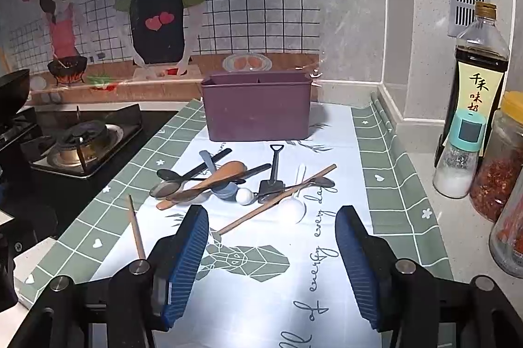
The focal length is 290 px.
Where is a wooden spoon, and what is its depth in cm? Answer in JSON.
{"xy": [232, 169], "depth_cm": 42.2}
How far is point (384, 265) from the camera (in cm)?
7.7
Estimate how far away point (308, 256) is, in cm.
28.3
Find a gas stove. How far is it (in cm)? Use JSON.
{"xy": [54, 158], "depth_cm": 45.5}
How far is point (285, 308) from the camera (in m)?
0.228
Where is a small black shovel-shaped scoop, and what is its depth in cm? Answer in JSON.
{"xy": [268, 187], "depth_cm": 38.7}
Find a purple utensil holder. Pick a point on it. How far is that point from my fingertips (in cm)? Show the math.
Where the fingertips would meet: pixel (274, 216), depth ≈ 12.9 cm
Purple utensil holder: pixel (248, 106), depth ≈ 47.8 cm
Ahead = object depth - fingertip depth = 47.8 - 12.9 = 34.9 cm
Right of the fingertips ≈ -4.1 cm
Down from the fingertips ≈ -9.0 cm
Straight-line distance = √(ahead² + right² + down²) = √(34.9² + (-4.1)² + (-9.0)²) = 36.3 cm
